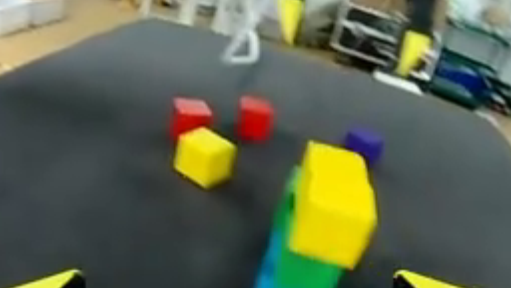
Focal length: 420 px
<question>Determine the physical width of the yellow cube at (204, 155).
A. 4.7 centimeters
B. 8.3 centimeters</question>
<answer>A. 4.7 centimeters</answer>
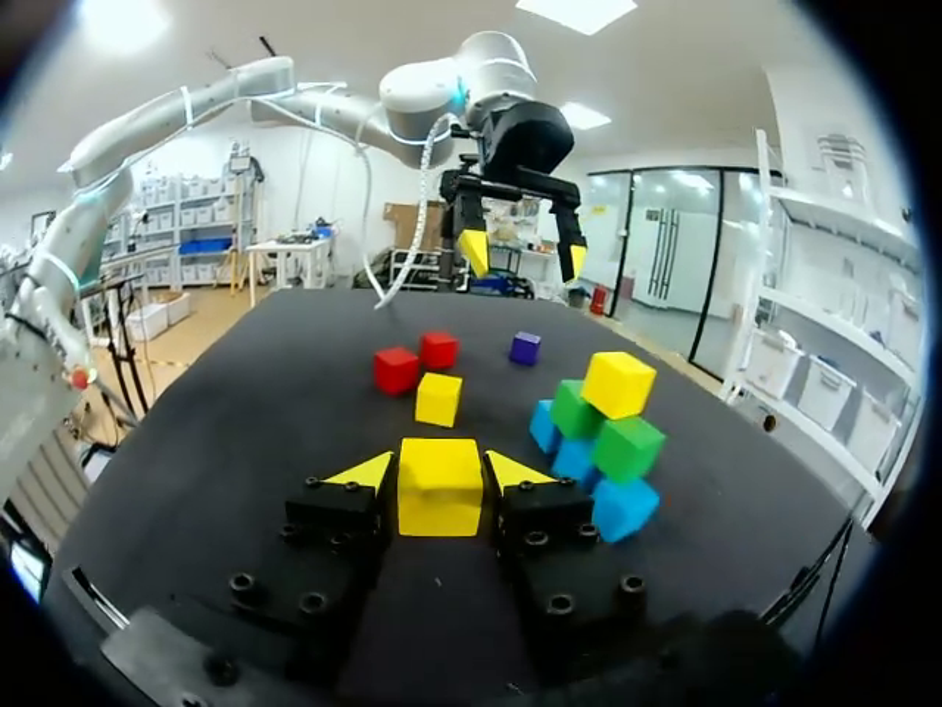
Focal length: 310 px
<question>Determine the physical width of the red cube at (393, 364).
A. 7.3 centimeters
B. 4.1 centimeters</question>
<answer>B. 4.1 centimeters</answer>
